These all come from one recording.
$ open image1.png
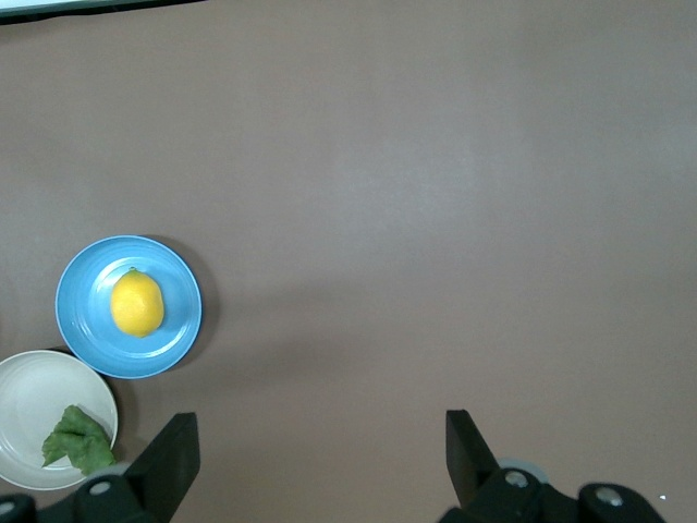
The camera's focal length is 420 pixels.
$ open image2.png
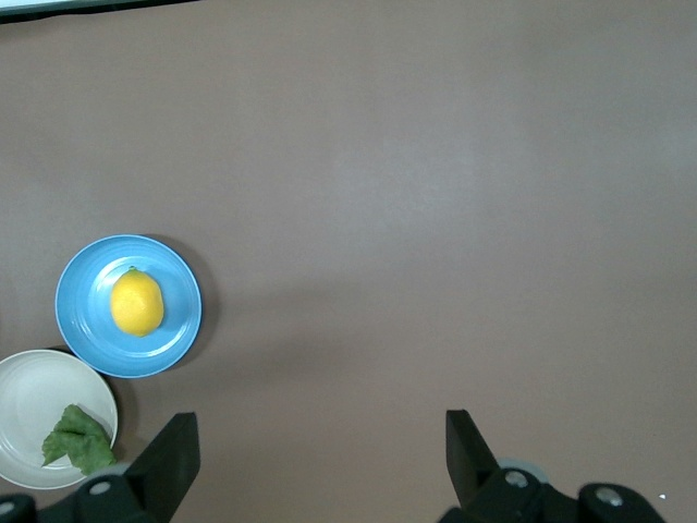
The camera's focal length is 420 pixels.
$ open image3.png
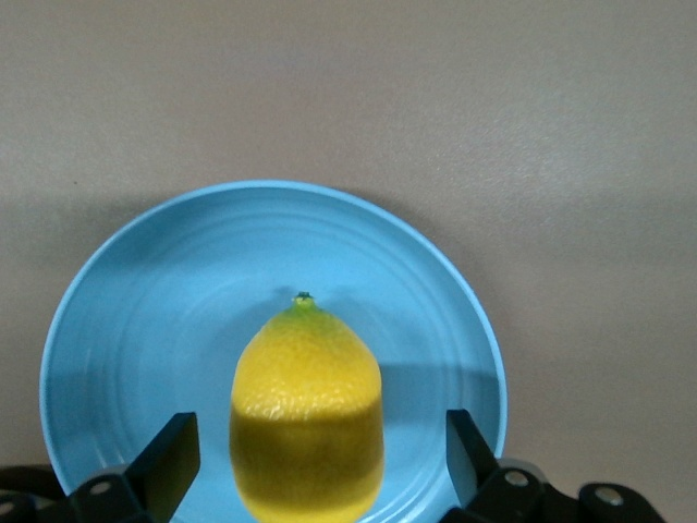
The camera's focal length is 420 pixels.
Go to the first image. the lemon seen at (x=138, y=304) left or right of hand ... left
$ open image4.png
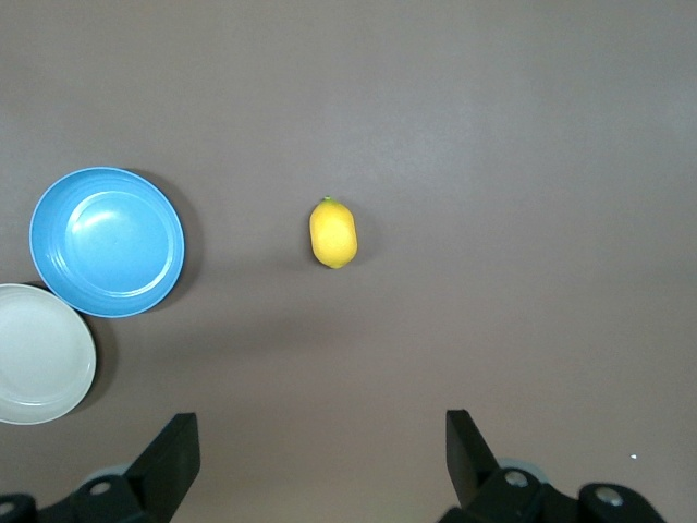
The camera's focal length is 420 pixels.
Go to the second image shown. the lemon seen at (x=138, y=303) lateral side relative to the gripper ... left
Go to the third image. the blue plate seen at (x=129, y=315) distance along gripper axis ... 2cm
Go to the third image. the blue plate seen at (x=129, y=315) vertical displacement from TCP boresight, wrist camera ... 4cm up
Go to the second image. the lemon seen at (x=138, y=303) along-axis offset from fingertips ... 37cm
